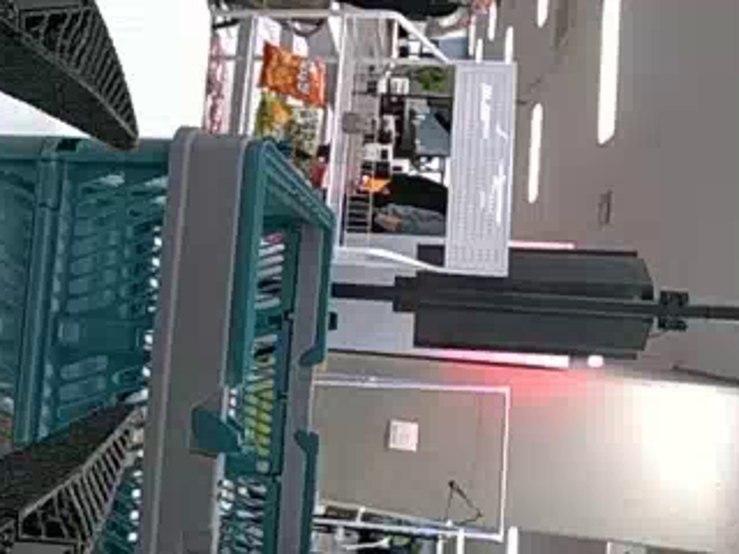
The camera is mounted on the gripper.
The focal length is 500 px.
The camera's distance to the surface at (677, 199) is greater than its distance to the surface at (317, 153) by 146 cm.
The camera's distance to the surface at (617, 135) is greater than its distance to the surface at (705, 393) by 190 cm.
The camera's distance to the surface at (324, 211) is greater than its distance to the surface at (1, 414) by 22 cm.
